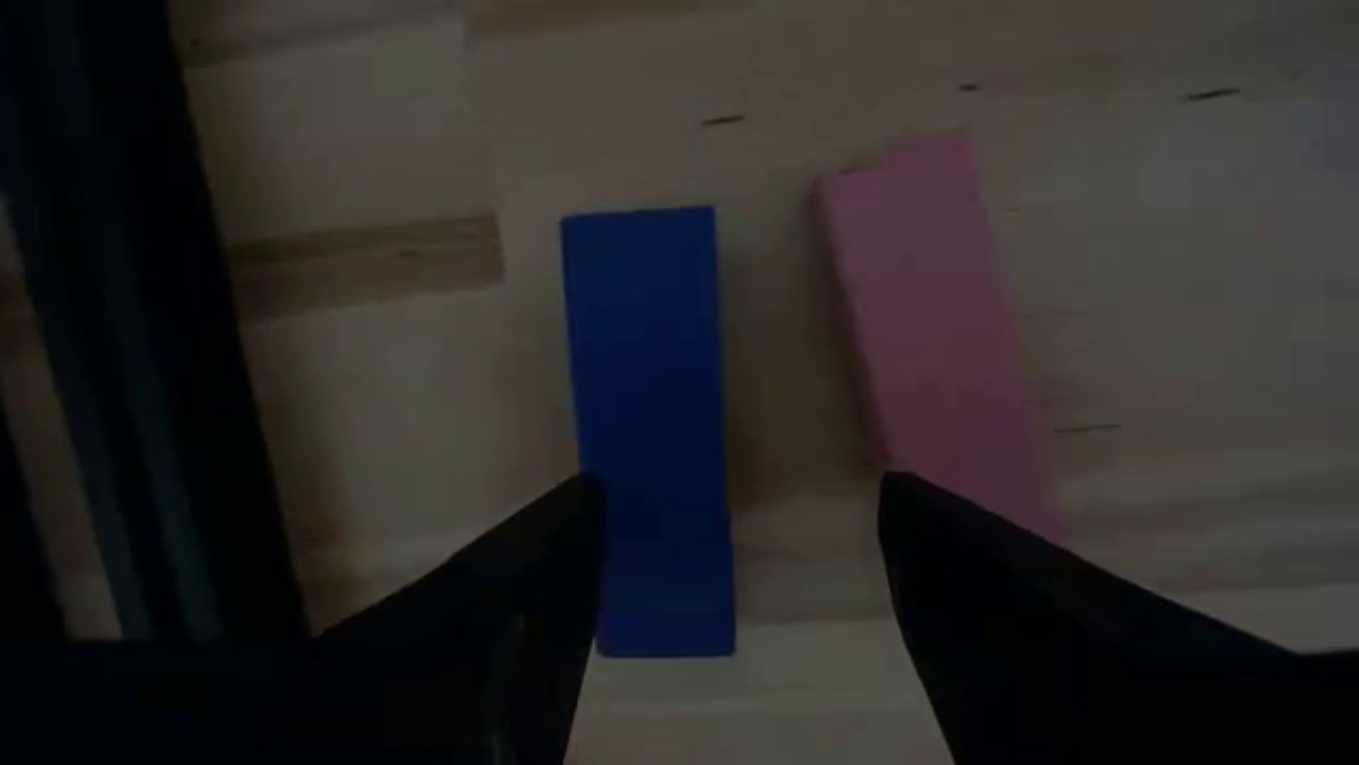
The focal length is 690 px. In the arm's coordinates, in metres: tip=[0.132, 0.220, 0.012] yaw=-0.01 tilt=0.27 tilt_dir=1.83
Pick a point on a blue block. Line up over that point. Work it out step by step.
Blue block: pixel (644, 479)
Spot straight below the gripper: (746, 479)
Offset right in the image ≈ -0.017 m
Offset up in the image ≈ 0.004 m
Image right, in the arm's axes = (cos(yaw), sin(yaw)) = (cos(-0.01), sin(-0.01)) = (1.000, -0.010)
Image up, in the arm's axes = (-sin(yaw), cos(yaw)) = (0.010, 1.000)
Move = offset right × image right + offset up × image up = -0.017 × (1.000, -0.010) + 0.004 × (0.010, 1.000) = (-0.017, 0.004) m
Target = tip + move = (0.132, 0.220) + (-0.017, 0.004) = (0.115, 0.224) m
Length of the move = √((-0.017)² + 0.004²) = 0.017 m
Already lined up (within 0.02 m)? 0.017 < 0.02, so yes
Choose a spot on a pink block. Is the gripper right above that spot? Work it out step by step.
Pink block: pixel (933, 330)
Spot straight below the gripper: (746, 479)
Offset right in the image ≈ 0.030 m
Offset up in the image ≈ 0.028 m
Image right, in the arm's axes = (cos(yaw), sin(yaw)) = (cos(-0.01), sin(-0.01)) = (1.000, -0.010)
Image up, in the arm's axes = (-sin(yaw), cos(yaw)) = (0.010, 1.000)
Move = offset right × image right + offset up × image up = 0.030 × (1.000, -0.010) + 0.028 × (0.010, 1.000) = (0.030, 0.028) m
Target = tip + move = (0.132, 0.220) + (0.030, 0.028) = (0.162, 0.248) m
Length of the move = √(0.030² + 0.028²) = 0.041 m
Lined up (within 0.02 m)? 0.041 ≥ 0.02, so no
